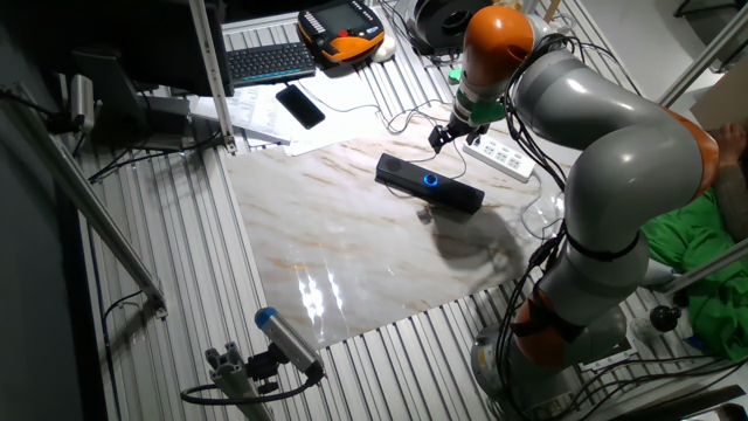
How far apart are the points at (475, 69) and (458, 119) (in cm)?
18.8
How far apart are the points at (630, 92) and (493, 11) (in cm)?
29.0
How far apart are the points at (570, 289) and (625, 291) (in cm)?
8.3
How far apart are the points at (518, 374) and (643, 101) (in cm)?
63.9
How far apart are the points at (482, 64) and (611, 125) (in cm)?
28.3
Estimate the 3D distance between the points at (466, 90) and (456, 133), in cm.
16.9
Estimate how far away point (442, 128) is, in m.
1.236
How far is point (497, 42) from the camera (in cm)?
94.6
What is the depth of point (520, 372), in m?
1.150
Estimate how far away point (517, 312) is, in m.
0.999
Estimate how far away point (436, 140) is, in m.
1.255
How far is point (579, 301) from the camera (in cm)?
88.6
